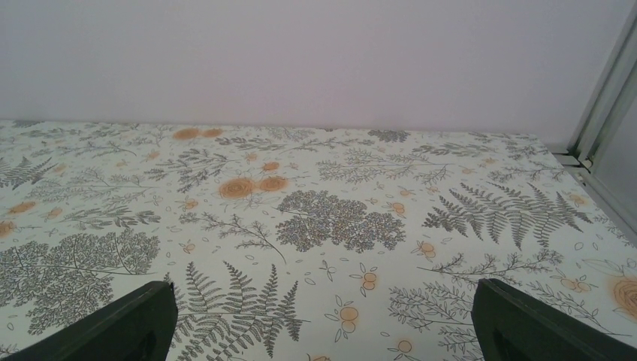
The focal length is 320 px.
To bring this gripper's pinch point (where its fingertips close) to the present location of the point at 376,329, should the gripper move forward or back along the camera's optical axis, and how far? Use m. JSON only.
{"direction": "forward", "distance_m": 0.125}

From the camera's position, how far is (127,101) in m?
0.51

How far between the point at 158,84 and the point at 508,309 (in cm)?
53.5

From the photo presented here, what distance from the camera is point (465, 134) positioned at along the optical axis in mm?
449

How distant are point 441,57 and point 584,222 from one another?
0.806 feet

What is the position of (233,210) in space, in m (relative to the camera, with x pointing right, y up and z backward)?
(-0.088, -0.028, -0.332)

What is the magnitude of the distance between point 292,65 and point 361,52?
3.76 inches

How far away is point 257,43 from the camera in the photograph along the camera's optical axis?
0.43 m

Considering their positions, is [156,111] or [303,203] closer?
[303,203]

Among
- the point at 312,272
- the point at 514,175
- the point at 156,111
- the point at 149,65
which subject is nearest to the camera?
the point at 312,272

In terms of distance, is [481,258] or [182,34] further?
[182,34]

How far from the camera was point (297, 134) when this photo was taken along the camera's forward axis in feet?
1.54

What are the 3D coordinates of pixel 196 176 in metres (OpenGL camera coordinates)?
(-0.149, 0.009, -0.389)

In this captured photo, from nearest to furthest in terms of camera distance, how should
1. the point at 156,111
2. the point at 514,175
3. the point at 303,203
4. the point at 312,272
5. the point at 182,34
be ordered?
the point at 312,272 → the point at 303,203 → the point at 514,175 → the point at 182,34 → the point at 156,111

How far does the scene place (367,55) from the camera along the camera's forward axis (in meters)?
0.42

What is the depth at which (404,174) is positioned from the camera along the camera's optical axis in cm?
37.3

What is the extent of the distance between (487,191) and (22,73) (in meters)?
0.70

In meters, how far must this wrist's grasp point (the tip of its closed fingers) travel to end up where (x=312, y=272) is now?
0.17

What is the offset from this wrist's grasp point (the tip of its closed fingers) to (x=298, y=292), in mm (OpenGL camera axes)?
(-18, -49, -152)

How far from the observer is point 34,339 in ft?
0.73

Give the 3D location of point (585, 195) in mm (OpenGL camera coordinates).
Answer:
(274, -13, -328)

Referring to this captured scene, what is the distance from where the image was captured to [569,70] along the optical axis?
39.8 centimetres

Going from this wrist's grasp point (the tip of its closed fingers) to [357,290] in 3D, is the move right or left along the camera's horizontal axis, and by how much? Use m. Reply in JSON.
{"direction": "right", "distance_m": 0.027}

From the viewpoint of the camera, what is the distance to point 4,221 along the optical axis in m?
0.33

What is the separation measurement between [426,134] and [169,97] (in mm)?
392

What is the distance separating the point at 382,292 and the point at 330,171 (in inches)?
6.87

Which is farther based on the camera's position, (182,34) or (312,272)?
(182,34)
